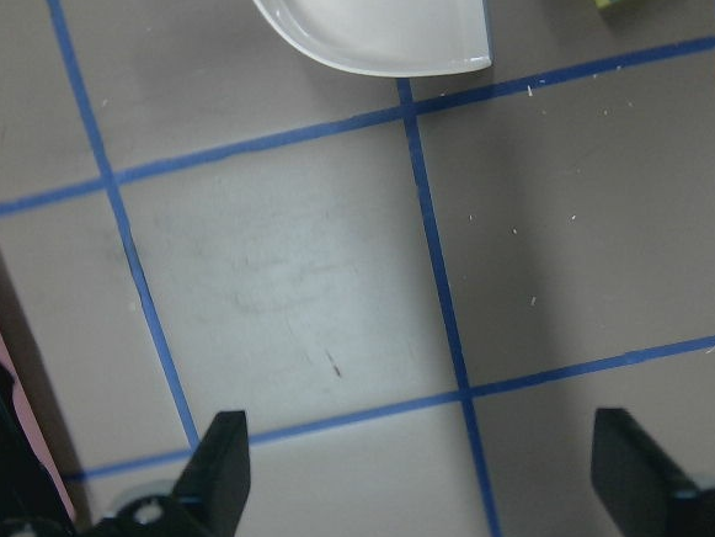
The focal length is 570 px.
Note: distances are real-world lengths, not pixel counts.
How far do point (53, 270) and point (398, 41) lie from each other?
1.039ft

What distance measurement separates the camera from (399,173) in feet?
1.418

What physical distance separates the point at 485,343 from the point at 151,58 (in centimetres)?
33.1

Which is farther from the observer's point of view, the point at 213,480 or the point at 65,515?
the point at 65,515

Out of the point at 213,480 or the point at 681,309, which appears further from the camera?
the point at 681,309

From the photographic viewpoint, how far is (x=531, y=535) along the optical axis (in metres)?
0.492

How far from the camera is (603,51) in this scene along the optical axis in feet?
1.309

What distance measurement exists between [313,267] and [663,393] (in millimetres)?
304

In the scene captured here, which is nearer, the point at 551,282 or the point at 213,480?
the point at 213,480

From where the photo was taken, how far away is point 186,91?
16.79 inches

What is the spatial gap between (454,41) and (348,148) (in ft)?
0.345

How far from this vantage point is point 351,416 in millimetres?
471

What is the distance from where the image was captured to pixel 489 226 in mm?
435

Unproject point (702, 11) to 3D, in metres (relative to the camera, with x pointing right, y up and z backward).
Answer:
(0.237, 0.177, -0.388)

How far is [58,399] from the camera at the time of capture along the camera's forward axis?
480 millimetres

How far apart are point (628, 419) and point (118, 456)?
46.5 centimetres

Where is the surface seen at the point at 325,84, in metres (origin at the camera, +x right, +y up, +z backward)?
(-0.023, 0.133, -0.416)

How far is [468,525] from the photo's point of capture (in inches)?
19.35

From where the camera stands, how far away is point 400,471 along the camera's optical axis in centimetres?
48.1

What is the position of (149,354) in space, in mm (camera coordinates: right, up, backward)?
(-170, -70, -469)

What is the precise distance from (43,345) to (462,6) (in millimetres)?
413
